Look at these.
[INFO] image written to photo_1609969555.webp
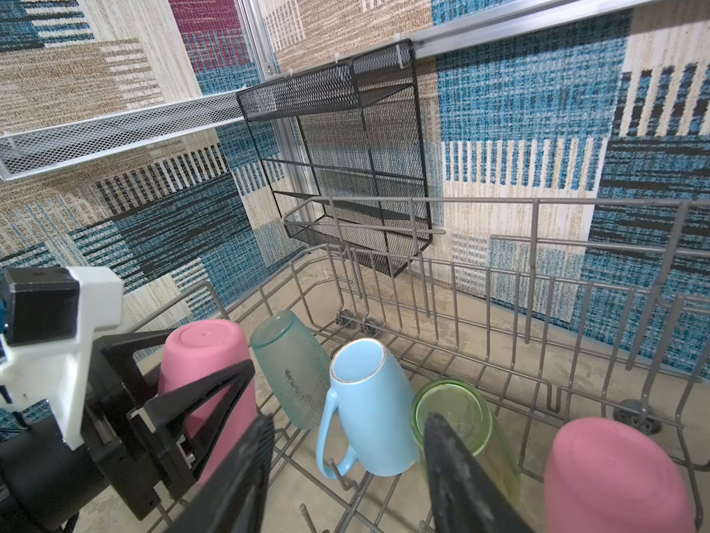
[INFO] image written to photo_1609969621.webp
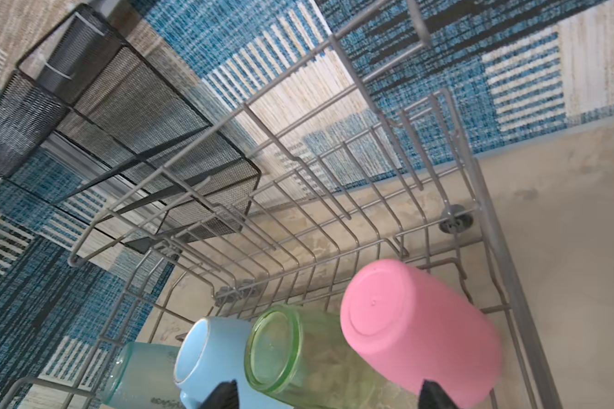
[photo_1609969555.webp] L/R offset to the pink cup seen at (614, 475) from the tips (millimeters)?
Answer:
154 right
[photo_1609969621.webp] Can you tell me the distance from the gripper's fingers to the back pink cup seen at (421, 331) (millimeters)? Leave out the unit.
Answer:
98
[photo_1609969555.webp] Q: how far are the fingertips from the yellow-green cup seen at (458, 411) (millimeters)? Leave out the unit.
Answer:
176
